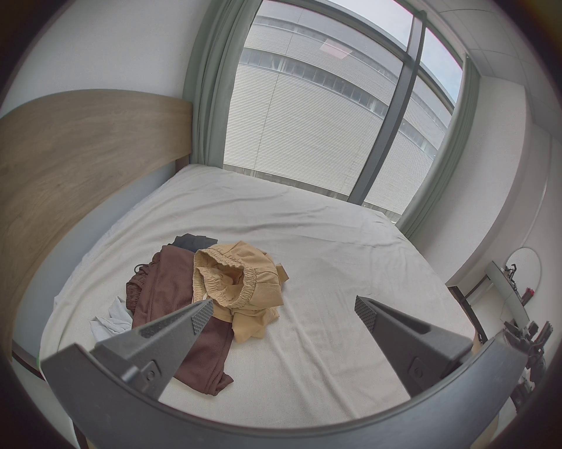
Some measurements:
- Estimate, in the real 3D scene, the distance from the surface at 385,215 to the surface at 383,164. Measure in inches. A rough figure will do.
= 25
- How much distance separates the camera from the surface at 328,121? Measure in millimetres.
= 1119
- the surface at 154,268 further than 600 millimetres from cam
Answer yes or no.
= no
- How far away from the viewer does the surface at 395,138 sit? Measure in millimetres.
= 1124
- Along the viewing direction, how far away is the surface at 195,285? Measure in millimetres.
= 306
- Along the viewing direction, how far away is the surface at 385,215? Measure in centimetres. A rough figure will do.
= 161
